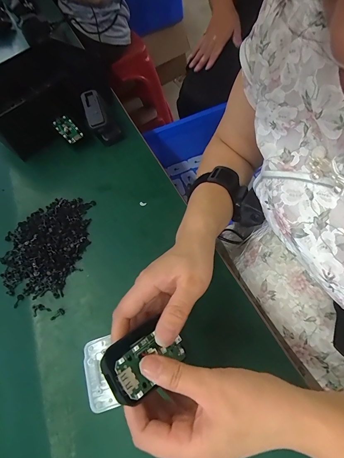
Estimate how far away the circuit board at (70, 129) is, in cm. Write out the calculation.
Endpoints: (57, 117), (77, 141)
Physical size ~ 5.9 cm
Size in pixels = sqrt((77 - 57)**2 + (141 - 117)**2) = 31 px
Focal length ~ 270 px
Distance = focal length * physical size / size in pixels = 270 * 5.9 / 31 = 51.4 cm
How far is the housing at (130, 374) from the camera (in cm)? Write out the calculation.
Endpoints: (112, 394), (179, 335)
Physical size ~ 6.8 cm
Size in pixels = sqrt((179 - 112)**2 + (394 - 335)**2) = 89 px
Distance = focal length * physical size / size in pixels = 270 * 6.8 / 89 = 20.6 cm
